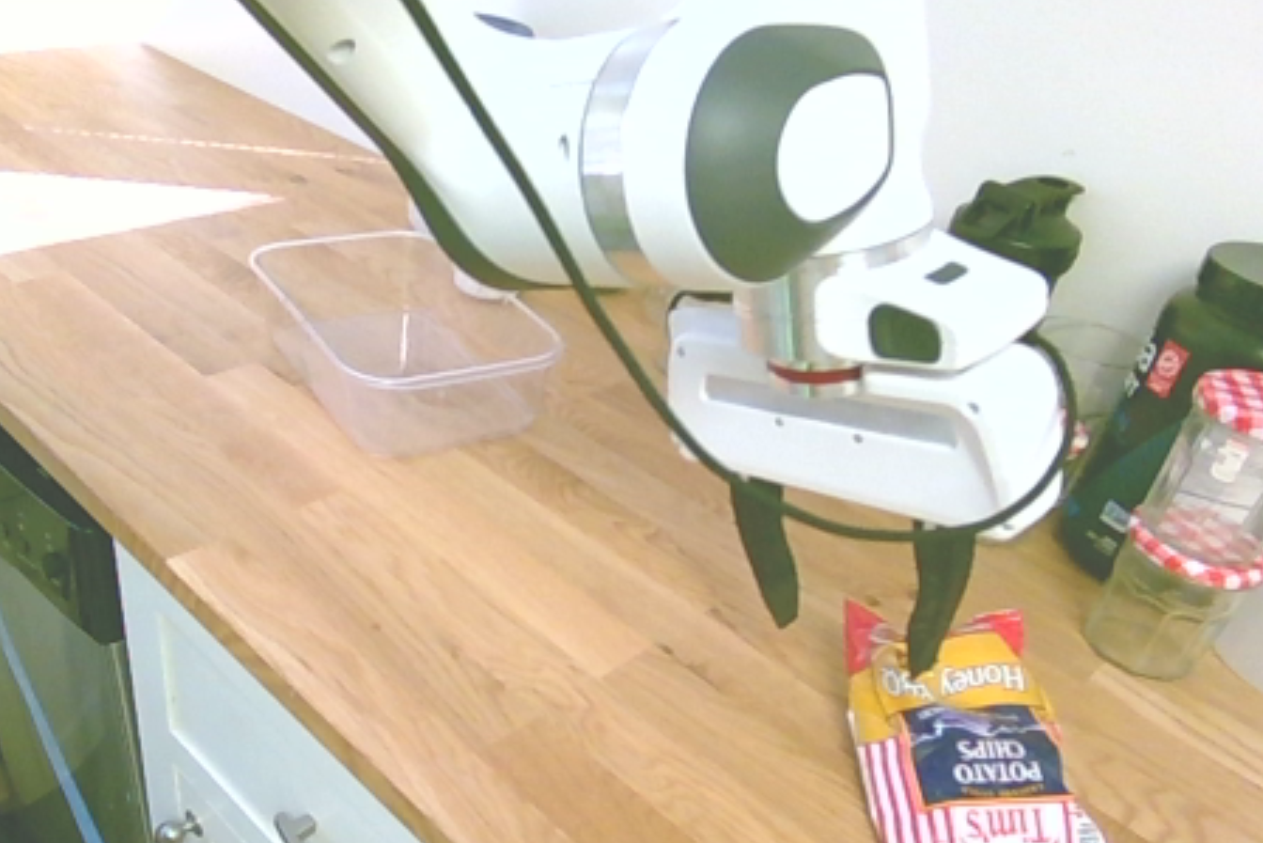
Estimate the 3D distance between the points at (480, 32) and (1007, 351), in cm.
24.3
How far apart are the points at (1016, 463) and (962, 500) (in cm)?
3.3
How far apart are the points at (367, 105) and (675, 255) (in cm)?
12.7
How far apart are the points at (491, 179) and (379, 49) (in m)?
0.06
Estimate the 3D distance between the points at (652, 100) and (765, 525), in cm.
26.9
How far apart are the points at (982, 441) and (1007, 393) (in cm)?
2.1
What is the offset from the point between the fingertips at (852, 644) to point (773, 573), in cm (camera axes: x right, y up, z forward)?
-3.9, 3.7, 0.9
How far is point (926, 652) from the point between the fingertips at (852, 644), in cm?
5.6
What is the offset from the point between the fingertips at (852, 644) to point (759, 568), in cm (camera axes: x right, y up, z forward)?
-4.5, 4.0, 1.5
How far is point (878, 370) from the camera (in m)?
0.45
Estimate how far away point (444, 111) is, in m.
0.42
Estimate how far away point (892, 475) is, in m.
0.48
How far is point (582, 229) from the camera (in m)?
0.40
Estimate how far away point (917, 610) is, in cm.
51.7
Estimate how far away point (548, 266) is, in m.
0.43
